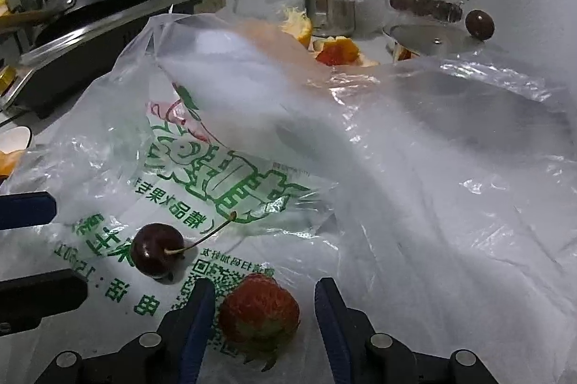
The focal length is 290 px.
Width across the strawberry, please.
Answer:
1.2 inches, roughly.
